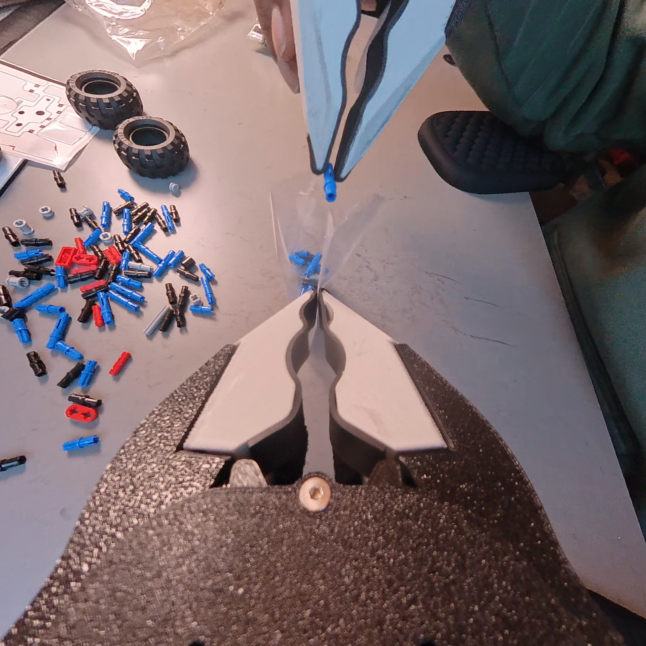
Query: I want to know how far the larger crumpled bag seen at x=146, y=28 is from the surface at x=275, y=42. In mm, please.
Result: About 330 mm.
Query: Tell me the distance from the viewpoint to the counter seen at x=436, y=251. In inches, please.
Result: About 10.2 in.
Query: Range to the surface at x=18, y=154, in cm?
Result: About 22.1 cm.
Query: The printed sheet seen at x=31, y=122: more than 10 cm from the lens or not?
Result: Yep.
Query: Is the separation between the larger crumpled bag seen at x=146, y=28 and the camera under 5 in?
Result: Nope.
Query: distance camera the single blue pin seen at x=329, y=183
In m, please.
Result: About 0.125 m.
